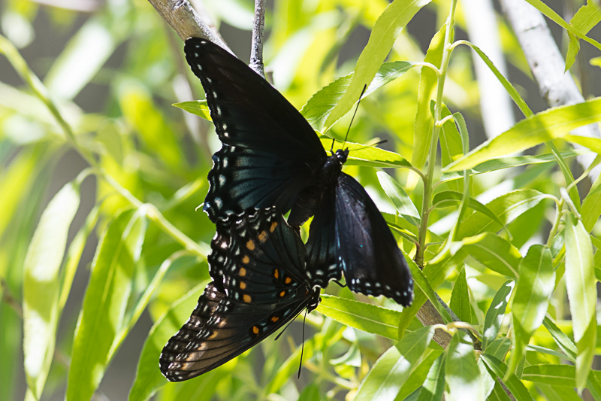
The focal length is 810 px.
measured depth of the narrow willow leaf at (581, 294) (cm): 20.1
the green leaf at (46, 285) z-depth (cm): 30.0
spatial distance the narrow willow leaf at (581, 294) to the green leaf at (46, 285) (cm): 19.1
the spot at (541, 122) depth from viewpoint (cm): 20.4
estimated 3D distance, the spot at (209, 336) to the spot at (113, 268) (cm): 6.4
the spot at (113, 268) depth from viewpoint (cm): 30.0
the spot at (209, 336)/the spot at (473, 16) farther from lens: spot at (473, 16)
